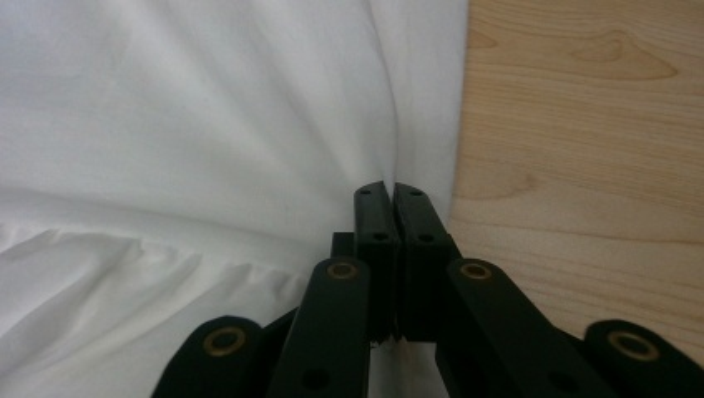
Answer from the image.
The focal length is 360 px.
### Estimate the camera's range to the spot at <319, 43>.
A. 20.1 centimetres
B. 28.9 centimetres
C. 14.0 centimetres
C.

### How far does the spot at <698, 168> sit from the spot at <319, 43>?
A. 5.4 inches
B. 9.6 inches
A.

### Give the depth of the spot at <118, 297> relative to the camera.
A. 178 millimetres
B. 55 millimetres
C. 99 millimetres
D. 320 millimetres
C.

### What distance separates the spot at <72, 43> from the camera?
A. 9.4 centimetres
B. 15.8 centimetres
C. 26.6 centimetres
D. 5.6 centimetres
B.

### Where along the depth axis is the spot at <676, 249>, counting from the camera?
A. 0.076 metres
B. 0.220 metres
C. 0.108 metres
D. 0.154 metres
C.

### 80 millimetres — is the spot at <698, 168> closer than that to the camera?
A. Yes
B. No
B.

